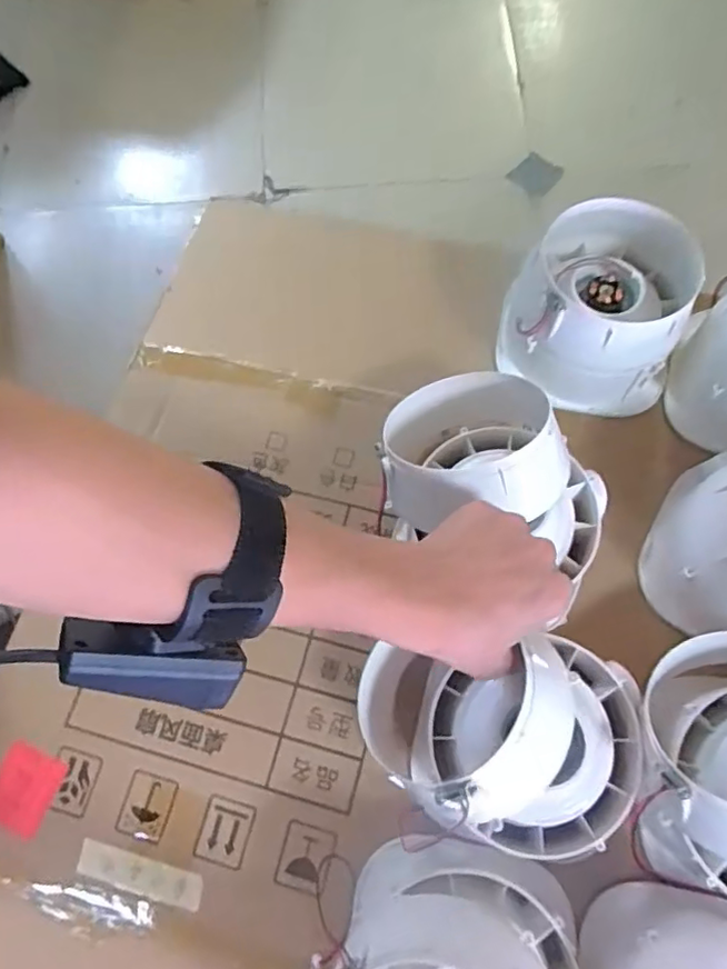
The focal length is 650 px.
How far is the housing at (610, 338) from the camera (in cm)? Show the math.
Edge pixels: (639, 201), (559, 408)
Physical span ~ 17.1 cm
Span in pixels = sqrt((639 - 559)**2 + (408 - 201)**2) = 222 px
Distance from the camera = focal length * physical span / span in pixels = 650 * 17.1 / 222 = 50.1 cm
